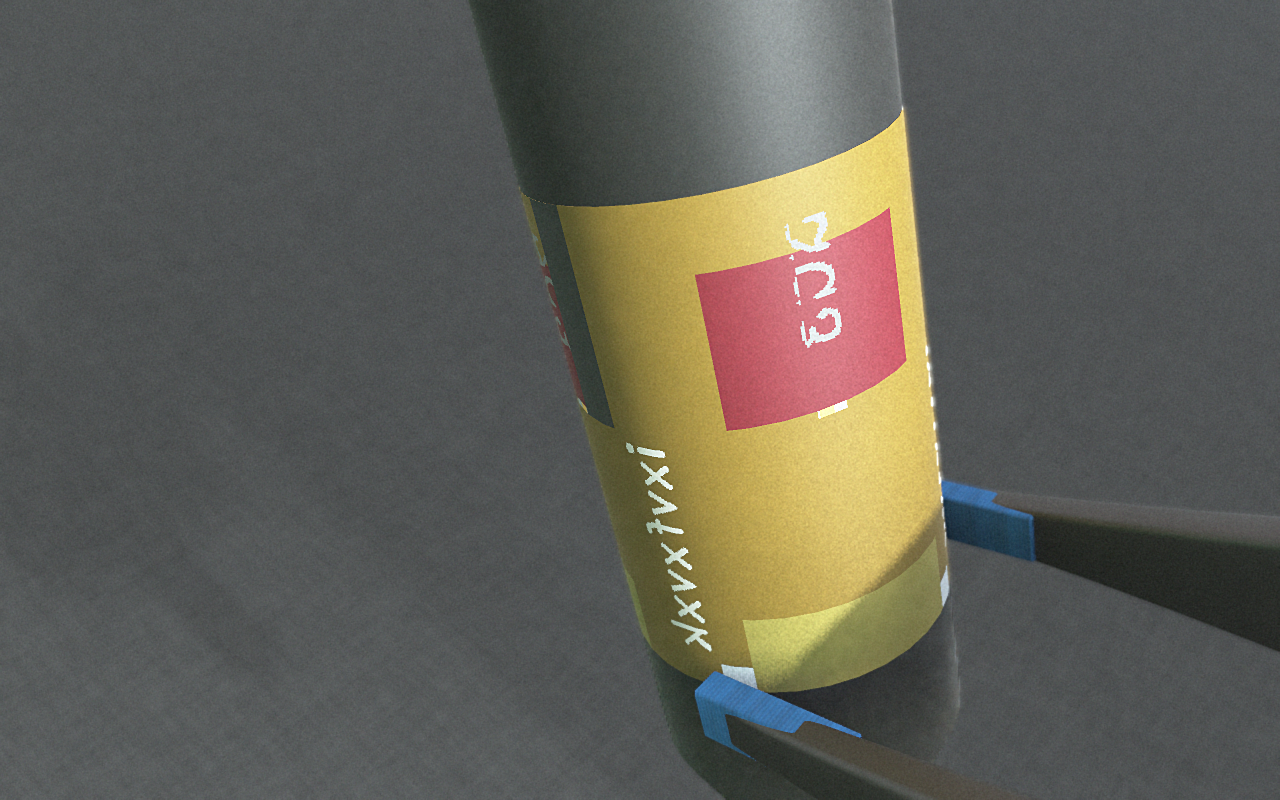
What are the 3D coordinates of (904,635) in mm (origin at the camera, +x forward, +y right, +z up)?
(221, 57, -50)

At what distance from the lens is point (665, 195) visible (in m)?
0.171

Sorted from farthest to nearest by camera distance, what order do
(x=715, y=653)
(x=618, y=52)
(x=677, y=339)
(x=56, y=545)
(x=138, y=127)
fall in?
(x=138, y=127), (x=56, y=545), (x=715, y=653), (x=677, y=339), (x=618, y=52)

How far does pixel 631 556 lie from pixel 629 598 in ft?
1.695

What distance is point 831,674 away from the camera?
0.713ft

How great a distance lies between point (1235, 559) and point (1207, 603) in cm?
1.4

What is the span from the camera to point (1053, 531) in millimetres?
242

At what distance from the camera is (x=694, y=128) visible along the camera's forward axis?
0.542 feet

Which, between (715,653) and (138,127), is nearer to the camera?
(715,653)

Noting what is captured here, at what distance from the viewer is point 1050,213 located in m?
1.306

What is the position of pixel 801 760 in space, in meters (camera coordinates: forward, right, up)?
(0.199, 0.031, -0.069)

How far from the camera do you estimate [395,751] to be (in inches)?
24.42

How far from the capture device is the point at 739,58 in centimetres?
16.1

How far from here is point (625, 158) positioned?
0.170 m

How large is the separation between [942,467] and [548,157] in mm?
755

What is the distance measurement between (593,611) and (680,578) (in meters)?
0.519

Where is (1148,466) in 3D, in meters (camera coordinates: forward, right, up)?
(0.896, 0.442, -0.058)

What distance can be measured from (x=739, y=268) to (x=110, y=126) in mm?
1386

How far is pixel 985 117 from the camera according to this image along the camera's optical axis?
1.571m

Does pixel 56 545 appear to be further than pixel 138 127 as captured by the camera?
No

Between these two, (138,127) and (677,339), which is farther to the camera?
(138,127)

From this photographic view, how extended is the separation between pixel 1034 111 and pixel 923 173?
358 mm

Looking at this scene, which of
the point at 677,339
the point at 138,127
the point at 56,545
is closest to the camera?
the point at 677,339
